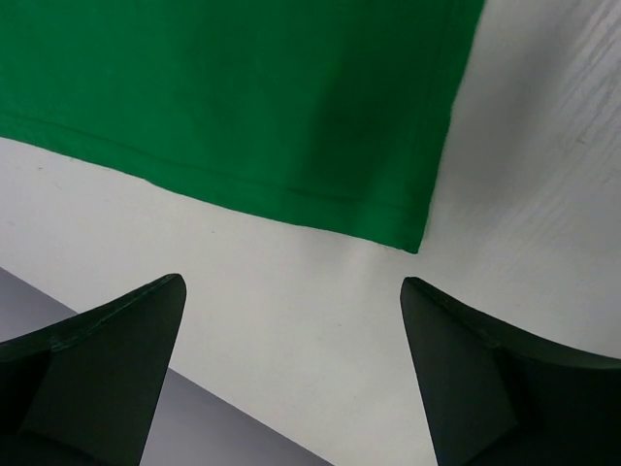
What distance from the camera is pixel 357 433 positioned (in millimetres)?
317

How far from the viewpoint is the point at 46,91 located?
9.15 inches

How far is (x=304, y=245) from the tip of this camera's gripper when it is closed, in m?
0.069

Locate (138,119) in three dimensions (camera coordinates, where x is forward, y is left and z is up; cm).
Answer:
(21.3, 9.5, 6.7)

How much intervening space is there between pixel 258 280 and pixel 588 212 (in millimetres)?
181

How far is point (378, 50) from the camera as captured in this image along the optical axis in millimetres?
143

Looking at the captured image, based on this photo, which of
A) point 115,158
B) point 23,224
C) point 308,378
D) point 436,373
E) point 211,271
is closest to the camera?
point 436,373

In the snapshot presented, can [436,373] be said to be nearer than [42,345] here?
No

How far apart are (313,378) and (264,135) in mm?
195

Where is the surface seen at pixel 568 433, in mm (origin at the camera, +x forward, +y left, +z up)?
(61, -42, -31)

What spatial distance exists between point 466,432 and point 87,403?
8.9 centimetres

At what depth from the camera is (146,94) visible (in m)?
0.199

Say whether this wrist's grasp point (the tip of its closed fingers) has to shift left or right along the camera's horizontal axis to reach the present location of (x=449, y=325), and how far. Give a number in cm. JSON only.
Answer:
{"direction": "right", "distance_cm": 4.4}

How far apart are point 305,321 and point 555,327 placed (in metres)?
0.144

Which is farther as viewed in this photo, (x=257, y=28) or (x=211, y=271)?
(x=211, y=271)

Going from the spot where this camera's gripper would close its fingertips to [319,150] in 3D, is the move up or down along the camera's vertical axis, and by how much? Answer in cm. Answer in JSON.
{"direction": "up", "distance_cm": 5.8}

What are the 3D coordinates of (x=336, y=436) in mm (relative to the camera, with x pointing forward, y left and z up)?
(335, -26, -175)

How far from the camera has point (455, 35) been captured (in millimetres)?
130

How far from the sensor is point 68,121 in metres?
0.240

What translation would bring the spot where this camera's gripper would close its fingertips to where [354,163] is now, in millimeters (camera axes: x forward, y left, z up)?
(25, -27, 52)

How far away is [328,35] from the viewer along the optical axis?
147mm

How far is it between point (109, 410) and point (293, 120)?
13.3 cm

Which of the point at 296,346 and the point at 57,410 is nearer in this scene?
the point at 57,410

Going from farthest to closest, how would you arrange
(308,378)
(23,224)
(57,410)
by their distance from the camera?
(23,224) > (308,378) > (57,410)

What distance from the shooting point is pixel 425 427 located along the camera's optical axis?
0.893 feet

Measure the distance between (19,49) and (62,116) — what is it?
4.1 cm

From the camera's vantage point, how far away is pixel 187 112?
195 mm
